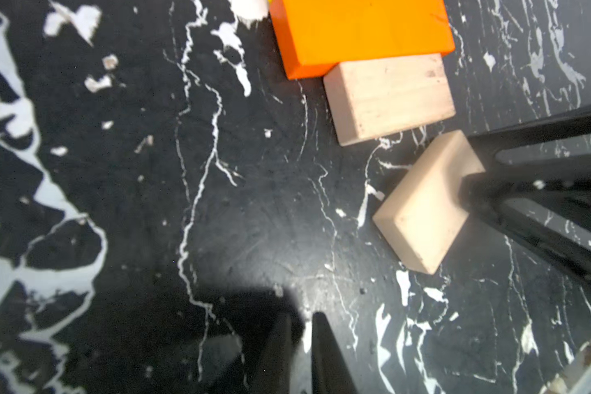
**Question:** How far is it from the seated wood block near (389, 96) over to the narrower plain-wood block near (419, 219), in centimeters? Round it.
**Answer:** 5 centimeters

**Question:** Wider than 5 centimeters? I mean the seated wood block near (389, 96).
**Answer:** no

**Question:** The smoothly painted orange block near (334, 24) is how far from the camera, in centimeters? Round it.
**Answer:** 10 centimeters

